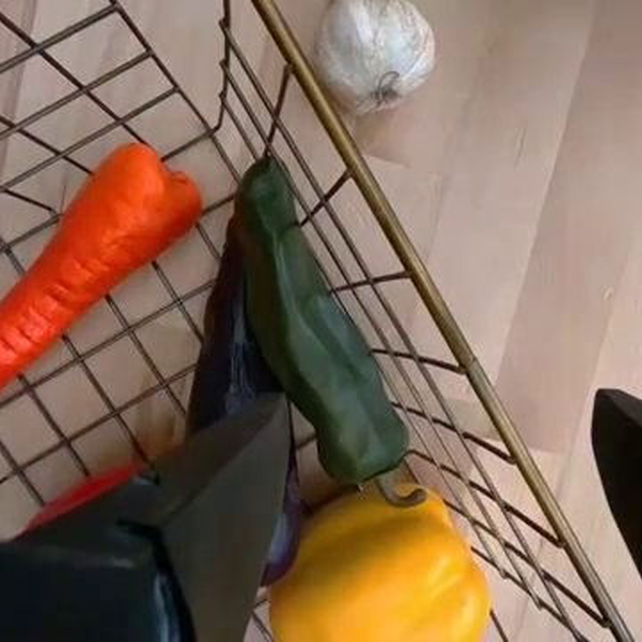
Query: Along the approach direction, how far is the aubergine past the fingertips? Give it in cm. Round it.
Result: Approx. 9 cm
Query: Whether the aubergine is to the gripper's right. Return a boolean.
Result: False
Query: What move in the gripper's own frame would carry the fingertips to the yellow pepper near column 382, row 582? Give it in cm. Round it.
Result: Left by 1 cm, then down by 11 cm, then forward by 7 cm
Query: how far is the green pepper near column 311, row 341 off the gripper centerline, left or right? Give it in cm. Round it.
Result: Left by 4 cm
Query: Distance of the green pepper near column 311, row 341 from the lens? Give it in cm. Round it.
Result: Approx. 21 cm
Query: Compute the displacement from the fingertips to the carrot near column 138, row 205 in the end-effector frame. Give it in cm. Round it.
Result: Left by 10 cm, then up by 2 cm, then forward by 12 cm
